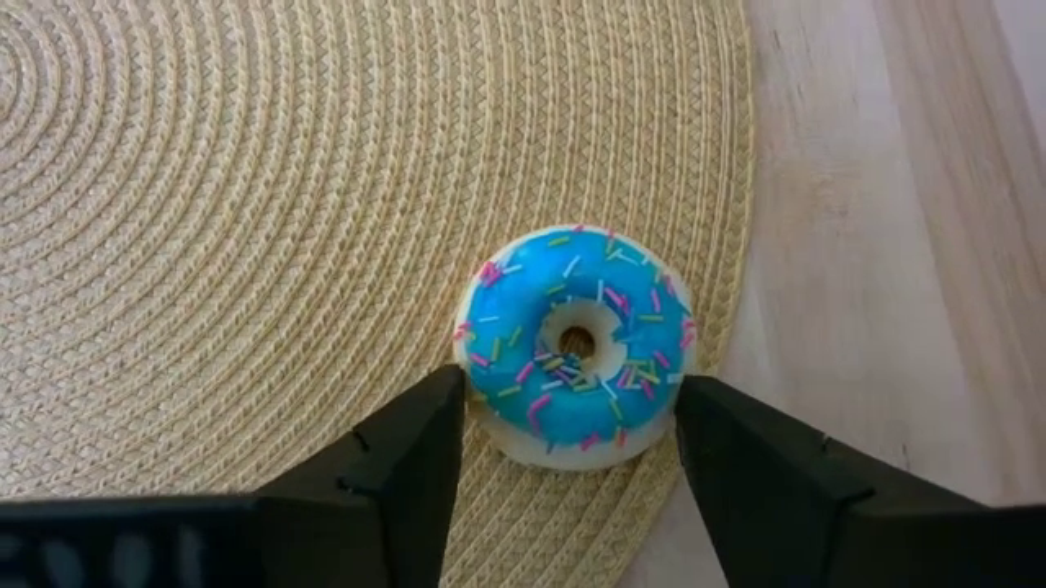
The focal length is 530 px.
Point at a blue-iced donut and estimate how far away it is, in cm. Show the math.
Location: (572, 410)
Endpoints: (574, 227), (574, 467)
Span in pixels = 467 - 227 = 240 px
Actual span: about 4.6 cm
Distance from the camera = focal length * actual span / span in pixels = 530 * 4.6 / 240 = 10.2 cm
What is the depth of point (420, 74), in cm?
12.4
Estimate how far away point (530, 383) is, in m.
0.097
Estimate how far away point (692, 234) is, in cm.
12.1
